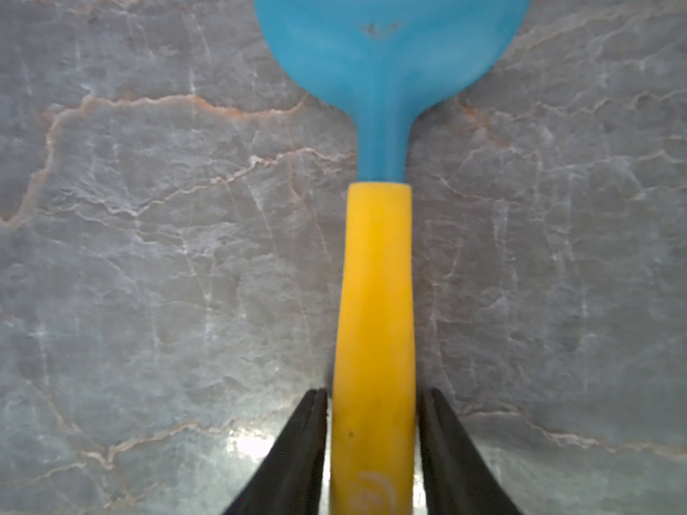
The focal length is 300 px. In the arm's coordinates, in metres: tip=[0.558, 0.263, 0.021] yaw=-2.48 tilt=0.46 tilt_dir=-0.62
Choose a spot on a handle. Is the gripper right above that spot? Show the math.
Handle: pixel (375, 352)
Going straight down, the gripper lands at: (372, 410)
Error right in the image ≈ 0.003 m
Error up in the image ≈ 0.025 m
Image right, in the arm's axes = (cos(yaw), sin(yaw)) = (cos(-2.48), sin(-2.48)) = (-0.789, -0.614)
Image up, in the arm's axes = (-sin(yaw), cos(yaw)) = (0.614, -0.789)
Move = error right · image right + error up · image up = 0.003 · (-0.789, -0.614) + 0.025 · (0.614, -0.789) = (0.013, -0.022) m
Target = tip + move = (0.558, 0.263) + (0.013, -0.022) = (0.571, 0.241) m
Length of the move = √(0.013² + (-0.022)²) = 0.026 m
Lined up (within 0.02 m)? 0.026 ≥ 0.02, so no
